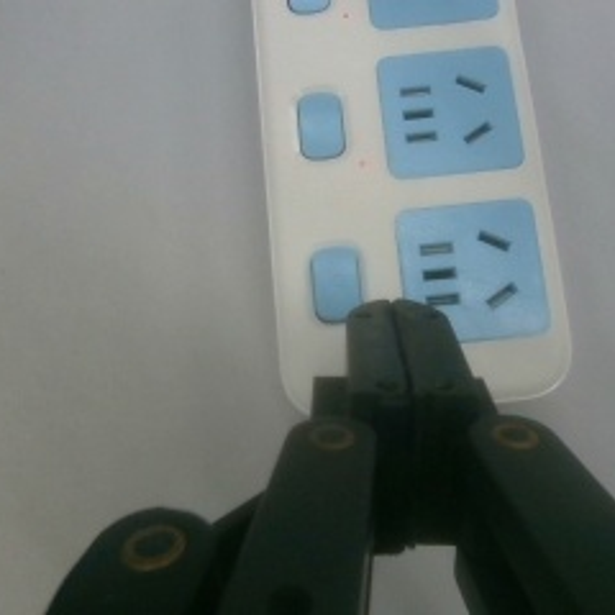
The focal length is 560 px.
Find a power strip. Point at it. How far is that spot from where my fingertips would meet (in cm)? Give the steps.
Where the fingertips would meet: pixel (386, 339), depth ≈ 11.2 cm
Power strip: pixel (408, 211), depth ≈ 13.9 cm
Ahead = object depth − fingertip depth = 13.9 − 11.2 = 2.7 cm
Right of the fingertips ≈ 0.8 cm
Down from the fingertips ≈ -3.0 cm
Distance = √(ahead² + right² + down²) = √(2.7² + 0.8² + (-3.0)²) = 4.1 cm
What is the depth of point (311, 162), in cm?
14.4
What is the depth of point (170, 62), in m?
0.180
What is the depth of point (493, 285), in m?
0.136
